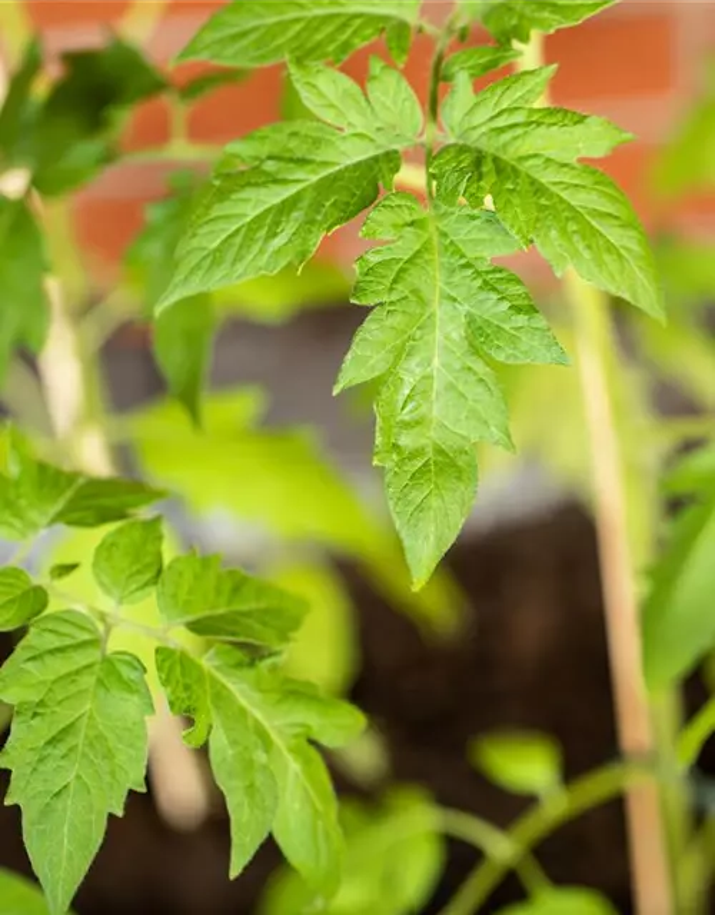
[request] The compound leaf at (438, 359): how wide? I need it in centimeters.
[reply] Edge to edge, the compound leaf at (438, 359) spans 4.4 cm.
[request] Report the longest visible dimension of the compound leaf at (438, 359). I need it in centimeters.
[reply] The estimated length of the compound leaf at (438, 359) is 7.8 cm.
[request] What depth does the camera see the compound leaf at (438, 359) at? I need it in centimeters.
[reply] As far as I can tell, the compound leaf at (438, 359) is 41.6 cm from the camera.
